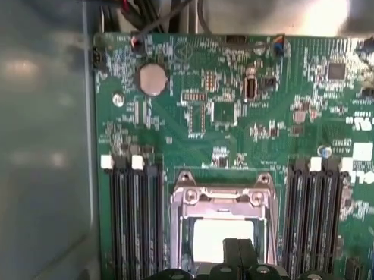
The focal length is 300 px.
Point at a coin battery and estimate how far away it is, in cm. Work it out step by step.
Location: (151, 79)
Edge pixels: (153, 63), (153, 95)
Size in pixels = 95 - 63 = 32 px
Actual size ≈ 2.1 cm
Distance from the camera = focal length × actual size / size in pixels = 300 × 2.1 / 32 = 19.7 cm
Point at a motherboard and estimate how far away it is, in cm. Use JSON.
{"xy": [318, 115], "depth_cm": 20.0}
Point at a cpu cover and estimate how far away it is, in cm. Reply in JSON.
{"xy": [219, 200], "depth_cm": 20.6}
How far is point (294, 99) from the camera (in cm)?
19.9
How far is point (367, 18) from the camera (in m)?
0.202
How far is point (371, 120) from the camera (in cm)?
20.0
